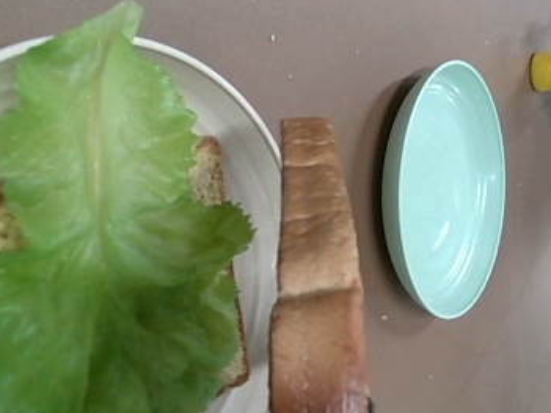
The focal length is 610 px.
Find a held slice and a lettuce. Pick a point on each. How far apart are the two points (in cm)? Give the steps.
Held slice: pixel (319, 324), depth ~ 12.9 cm
Lettuce: pixel (93, 291), depth ~ 20.3 cm
Difference in the image plane ~ 8.2 cm
Depth difference = 20.3 - 12.9 = 7.4 cm
Distance = sqrt(difference in the image plane**2 + depth difference**2) = sqrt(8.2**2 + 7.4**2) = 11.0 cm
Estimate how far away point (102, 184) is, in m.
0.200
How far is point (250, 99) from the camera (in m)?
0.316
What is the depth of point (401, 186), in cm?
40.2
